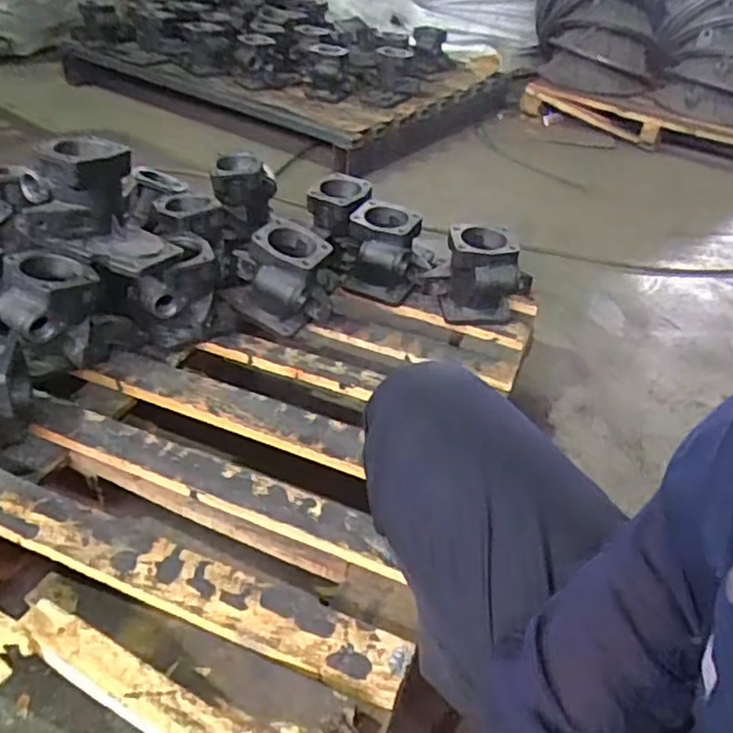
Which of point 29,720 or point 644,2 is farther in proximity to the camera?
point 644,2

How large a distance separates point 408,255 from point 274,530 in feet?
1.575

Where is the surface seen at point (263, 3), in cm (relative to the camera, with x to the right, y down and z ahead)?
(-32.9, -115.7, 212.1)

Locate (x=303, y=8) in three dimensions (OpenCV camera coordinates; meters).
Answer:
(-0.209, -1.190, 2.203)

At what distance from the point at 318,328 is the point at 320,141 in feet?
3.090

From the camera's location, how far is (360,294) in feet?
3.703

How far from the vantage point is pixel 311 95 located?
1.893 m

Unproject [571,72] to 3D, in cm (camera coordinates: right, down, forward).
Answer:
(61.7, -88.8, 197.6)

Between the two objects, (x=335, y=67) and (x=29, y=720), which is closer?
(x=29, y=720)

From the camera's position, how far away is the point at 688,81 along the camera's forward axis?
1833mm

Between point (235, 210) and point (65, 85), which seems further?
point (65, 85)

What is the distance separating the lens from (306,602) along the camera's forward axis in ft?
2.262

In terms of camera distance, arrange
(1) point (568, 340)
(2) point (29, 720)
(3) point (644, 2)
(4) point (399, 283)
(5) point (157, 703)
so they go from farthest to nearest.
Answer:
(3) point (644, 2) > (1) point (568, 340) > (4) point (399, 283) > (2) point (29, 720) > (5) point (157, 703)

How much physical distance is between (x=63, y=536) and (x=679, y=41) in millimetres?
1944

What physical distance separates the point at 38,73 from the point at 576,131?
1.747 meters

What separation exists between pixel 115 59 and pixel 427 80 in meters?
0.953

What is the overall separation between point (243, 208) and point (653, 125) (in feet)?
4.341

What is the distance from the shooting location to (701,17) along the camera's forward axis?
1.764 meters

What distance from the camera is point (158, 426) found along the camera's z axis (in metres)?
1.036

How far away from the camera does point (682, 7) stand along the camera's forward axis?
1.793m

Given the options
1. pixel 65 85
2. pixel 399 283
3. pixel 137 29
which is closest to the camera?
pixel 399 283

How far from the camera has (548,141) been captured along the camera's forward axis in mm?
2029

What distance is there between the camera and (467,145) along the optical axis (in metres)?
2.003
